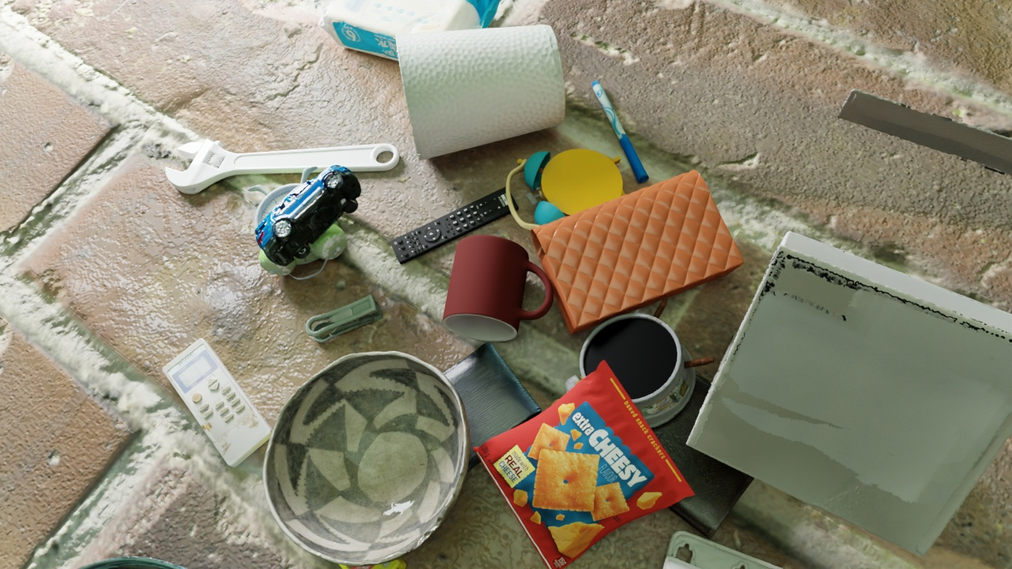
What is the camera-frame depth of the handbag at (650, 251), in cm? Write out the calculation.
Opposite edges: (551, 281), (721, 215)
True size parallel to the image plane ≈ 17.7 cm
Apparent size = √((721 - 551)² + (281 - 215)²) = 182 px
Focal length ≈ 730 px
Depth = focal length × true size / apparent size = 730 × 17.7 / 182 = 71.0 cm
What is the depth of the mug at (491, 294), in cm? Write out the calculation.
Opposite edges: (446, 293), (553, 293)
True size parallel to the image plane ≈ 10.3 cm
Apparent size = 553 - 446 = 107 px
Depth = focal length × true size / apparent size = 730 × 10.3 / 107 = 70.3 cm
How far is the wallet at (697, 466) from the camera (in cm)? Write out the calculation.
Opposite edges: (697, 375), (709, 538)
True size parallel to the image plane ≈ 14.5 cm
Apparent size = √((709 - 697)² + (538 - 375)²) = 163 px
Depth = focal length × true size / apparent size = 730 × 14.5 / 163 = 64.9 cm
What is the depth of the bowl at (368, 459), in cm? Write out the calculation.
Opposite edges: (368, 351), (366, 565)
True size parallel to the image plane ≈ 18.4 cm
Apparent size = √((368 - 366)² + (565 - 351)²) = 214 px
Depth = focal length × true size / apparent size = 730 × 18.4 / 214 = 62.8 cm
